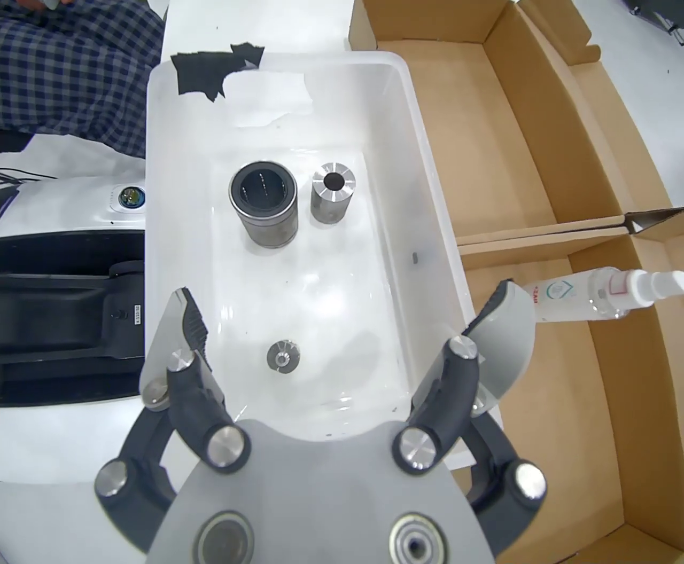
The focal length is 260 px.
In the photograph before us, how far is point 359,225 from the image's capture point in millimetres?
267

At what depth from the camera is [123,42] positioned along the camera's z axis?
419 mm

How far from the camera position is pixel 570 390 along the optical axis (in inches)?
9.74

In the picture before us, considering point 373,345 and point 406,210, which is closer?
point 406,210

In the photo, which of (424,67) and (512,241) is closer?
(512,241)

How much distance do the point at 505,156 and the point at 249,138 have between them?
301mm

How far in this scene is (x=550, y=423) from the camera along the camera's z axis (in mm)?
238

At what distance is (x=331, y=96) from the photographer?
8.79 inches

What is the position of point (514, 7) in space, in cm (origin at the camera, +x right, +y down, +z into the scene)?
(23.4, -33.4, 28.5)

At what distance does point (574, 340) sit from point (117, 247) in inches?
29.15

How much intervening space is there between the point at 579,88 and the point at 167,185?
1.978 feet

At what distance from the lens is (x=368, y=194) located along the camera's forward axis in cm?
27.5

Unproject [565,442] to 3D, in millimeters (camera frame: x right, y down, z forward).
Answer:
(239, 175, 235)

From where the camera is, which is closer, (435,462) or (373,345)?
(435,462)

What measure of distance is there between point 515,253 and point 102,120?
2.183 feet

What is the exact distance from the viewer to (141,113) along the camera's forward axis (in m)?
0.465

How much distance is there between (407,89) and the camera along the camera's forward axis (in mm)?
194

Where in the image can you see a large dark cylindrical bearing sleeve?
(264, 204)
